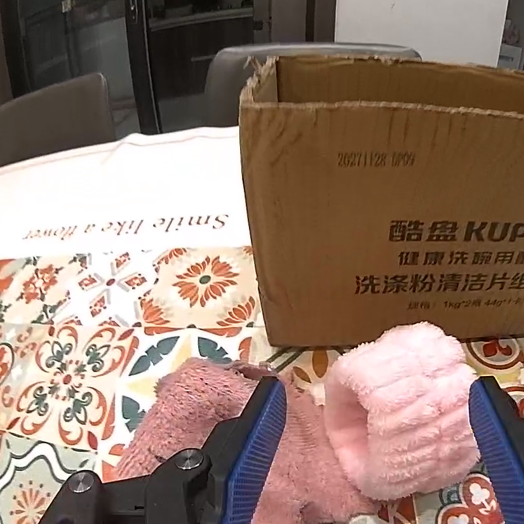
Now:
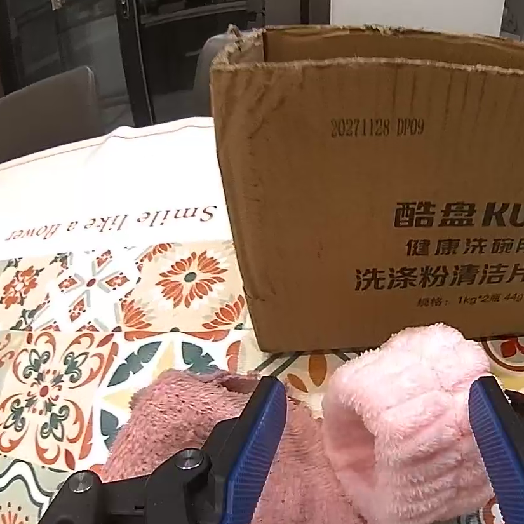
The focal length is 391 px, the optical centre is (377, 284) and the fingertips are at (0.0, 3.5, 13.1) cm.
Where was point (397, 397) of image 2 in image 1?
[387, 379]
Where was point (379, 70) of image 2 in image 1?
[378, 113]
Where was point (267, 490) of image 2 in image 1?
[275, 463]
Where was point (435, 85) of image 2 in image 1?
[424, 125]
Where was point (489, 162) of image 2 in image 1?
[469, 188]
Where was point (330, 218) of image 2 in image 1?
[335, 233]
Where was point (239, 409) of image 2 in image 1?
[247, 401]
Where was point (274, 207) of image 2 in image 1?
[289, 223]
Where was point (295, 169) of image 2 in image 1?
[307, 192]
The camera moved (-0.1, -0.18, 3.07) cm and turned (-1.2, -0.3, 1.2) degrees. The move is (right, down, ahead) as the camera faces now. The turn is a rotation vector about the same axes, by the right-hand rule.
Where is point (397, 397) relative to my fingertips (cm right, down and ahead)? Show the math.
Match in image 1: (387, 379)
Lens distortion: small
Corrected for the turn = (387, 379) rotated by (1.2, 0.3, -1.2) degrees = (391, 370)
Parallax in y = 370 - 397 = -27 px
Pixels from centre = 370 - 284 = 86 px
Depth = (focal length · move down - pixels from centre · move ahead) / parallax = (391 · (-0.18) - 86 · 3.07) / (-27) = (-70.38 - 264.02) / (-27) = -334.4 / (-27) = 12.4 cm
Right of the camera = (x - centre x) · depth / focal length = (397 - 377) · 12.4 / 391 = 0.6 cm
Down from the camera = (y - centre y) · depth / focal length = (397 - 284) · 12.4 / 391 = 3.6 cm
Offset = (right, down, depth) - fingertips = (0.6, 3.6, 12.4) - (0.0, 3.5, 13.1) = (0.6, 0.1, -0.7) cm
Between the fingers? yes
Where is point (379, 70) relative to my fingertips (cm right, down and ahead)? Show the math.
Match in image 1: (378, 113)
Lens distortion: too large to triangulate
Depth by eye ≈ 11.4 cm
Right of the camera ≈ 0.1 cm
Down from the camera ≈ -7.0 cm
Offset = (right, down, depth) - fingertips = (0.1, -7.0, 11.4) - (0.0, 3.5, 13.1) = (0.1, -10.5, -1.7) cm
Between the fingers? no
